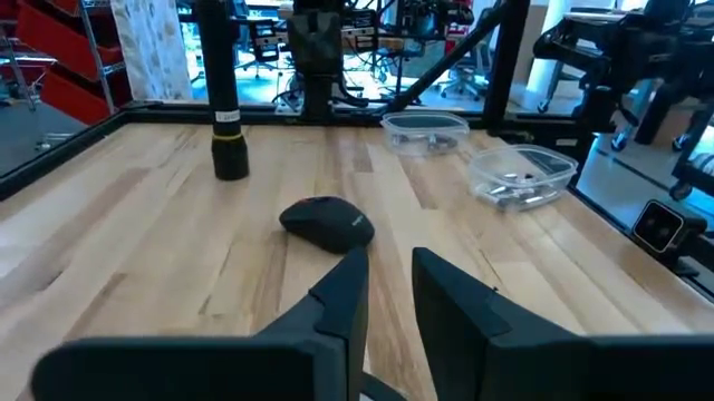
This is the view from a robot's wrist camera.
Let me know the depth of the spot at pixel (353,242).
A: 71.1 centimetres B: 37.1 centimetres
B
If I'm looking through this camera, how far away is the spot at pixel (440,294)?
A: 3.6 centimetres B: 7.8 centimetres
B
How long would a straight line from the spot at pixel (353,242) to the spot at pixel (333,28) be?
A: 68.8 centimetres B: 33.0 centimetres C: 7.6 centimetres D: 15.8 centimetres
B
